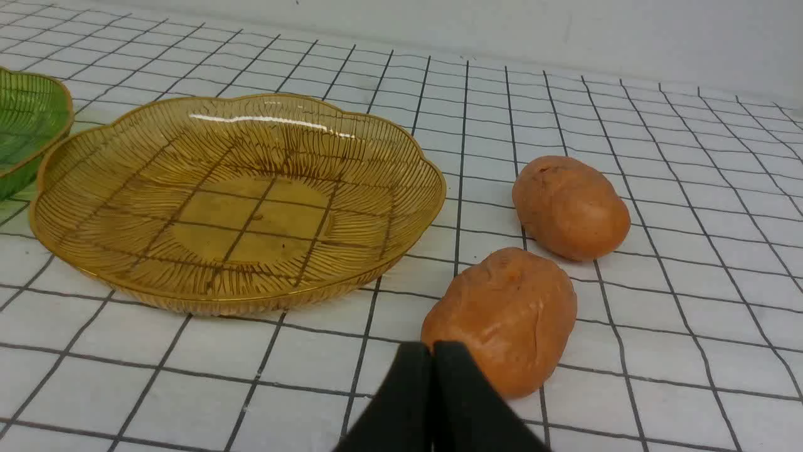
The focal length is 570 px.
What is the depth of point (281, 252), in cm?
36.9
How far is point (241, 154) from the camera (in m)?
0.459
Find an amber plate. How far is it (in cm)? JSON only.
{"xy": [82, 163], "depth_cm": 38.2}
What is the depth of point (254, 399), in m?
0.276
